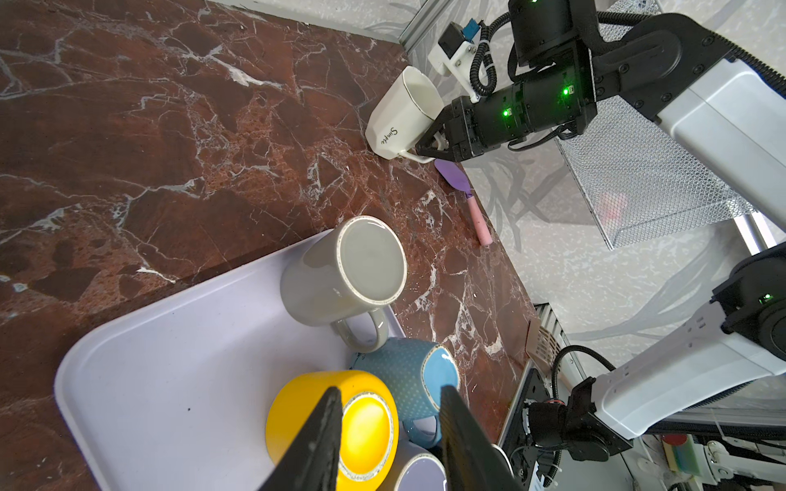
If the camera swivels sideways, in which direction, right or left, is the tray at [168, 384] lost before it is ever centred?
Right.

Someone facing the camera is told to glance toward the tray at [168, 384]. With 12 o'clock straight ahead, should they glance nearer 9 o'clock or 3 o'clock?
3 o'clock.

